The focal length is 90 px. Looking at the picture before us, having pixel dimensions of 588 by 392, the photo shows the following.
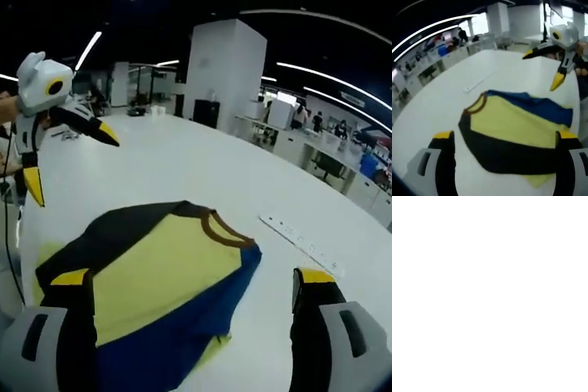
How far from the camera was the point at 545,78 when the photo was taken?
44.2 cm

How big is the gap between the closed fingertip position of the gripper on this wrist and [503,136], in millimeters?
172

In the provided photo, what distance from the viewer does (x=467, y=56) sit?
2294mm

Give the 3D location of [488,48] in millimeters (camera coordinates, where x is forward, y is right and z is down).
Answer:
(2135, -97, -1364)

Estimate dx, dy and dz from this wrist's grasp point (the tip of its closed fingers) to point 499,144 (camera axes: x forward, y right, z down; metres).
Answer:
(0.130, 0.007, 0.106)

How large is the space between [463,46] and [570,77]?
2609 millimetres

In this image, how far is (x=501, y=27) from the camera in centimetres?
308.8

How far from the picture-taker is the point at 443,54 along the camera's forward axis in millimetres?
1886

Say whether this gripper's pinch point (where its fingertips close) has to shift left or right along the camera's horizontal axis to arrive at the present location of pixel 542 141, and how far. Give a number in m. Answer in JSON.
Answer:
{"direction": "right", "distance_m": 0.146}

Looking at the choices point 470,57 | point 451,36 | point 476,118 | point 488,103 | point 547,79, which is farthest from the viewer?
point 451,36

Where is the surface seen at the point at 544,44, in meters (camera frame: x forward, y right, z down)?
(0.197, 0.166, -0.174)

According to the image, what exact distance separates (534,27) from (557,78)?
4.889 meters

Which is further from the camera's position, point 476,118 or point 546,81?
point 546,81

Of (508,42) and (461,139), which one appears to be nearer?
(461,139)

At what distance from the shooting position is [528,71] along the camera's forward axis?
525mm

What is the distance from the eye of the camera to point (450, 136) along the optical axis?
8.7cm

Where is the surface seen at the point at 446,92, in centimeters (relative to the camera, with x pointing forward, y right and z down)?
(54.4, -30.1, -3.5)

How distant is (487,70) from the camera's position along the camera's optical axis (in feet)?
2.079

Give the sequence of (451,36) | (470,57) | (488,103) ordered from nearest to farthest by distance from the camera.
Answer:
1. (488,103)
2. (470,57)
3. (451,36)

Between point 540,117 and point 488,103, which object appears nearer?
point 540,117

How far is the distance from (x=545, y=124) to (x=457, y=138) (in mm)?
342

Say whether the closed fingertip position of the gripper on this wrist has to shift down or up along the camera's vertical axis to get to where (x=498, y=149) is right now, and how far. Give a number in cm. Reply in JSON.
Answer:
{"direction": "down", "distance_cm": 11.8}

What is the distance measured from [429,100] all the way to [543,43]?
0.730 meters

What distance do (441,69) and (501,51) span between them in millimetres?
2190

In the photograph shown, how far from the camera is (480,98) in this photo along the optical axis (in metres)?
0.428

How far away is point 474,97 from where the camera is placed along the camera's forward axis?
0.448m

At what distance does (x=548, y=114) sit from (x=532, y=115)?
6.5 centimetres
